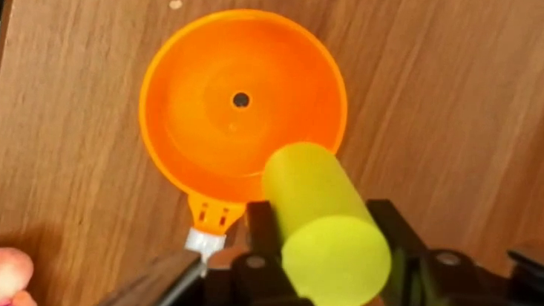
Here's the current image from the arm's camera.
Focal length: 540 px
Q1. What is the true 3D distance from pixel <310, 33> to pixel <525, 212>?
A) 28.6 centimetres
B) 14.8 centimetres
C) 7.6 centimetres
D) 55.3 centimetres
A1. B) 14.8 centimetres

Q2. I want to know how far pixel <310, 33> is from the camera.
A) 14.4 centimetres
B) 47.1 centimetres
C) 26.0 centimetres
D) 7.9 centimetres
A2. C) 26.0 centimetres

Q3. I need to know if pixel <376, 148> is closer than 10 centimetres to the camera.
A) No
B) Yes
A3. A) No

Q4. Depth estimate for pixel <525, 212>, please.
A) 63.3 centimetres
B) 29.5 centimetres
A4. B) 29.5 centimetres

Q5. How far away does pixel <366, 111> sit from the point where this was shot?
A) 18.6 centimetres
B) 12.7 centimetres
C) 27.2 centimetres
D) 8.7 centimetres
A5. C) 27.2 centimetres

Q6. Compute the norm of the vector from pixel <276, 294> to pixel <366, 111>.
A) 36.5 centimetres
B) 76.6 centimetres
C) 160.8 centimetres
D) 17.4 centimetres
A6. D) 17.4 centimetres

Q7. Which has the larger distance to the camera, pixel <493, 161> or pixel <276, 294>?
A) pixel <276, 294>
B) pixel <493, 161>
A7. B) pixel <493, 161>

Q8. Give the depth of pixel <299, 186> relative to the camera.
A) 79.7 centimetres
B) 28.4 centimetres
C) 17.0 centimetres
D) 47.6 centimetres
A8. C) 17.0 centimetres

